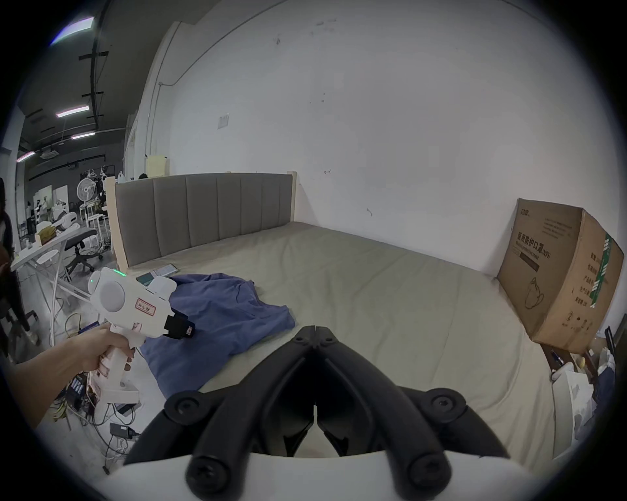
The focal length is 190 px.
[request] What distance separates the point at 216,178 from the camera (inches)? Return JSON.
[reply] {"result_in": 32}
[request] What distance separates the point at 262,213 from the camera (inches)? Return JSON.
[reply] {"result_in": 45}
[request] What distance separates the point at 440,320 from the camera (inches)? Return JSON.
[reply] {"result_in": 18}
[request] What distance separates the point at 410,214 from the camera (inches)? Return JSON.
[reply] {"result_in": 40}
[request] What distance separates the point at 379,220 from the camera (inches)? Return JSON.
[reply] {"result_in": 44}
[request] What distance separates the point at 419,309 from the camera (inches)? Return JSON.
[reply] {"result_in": 20}
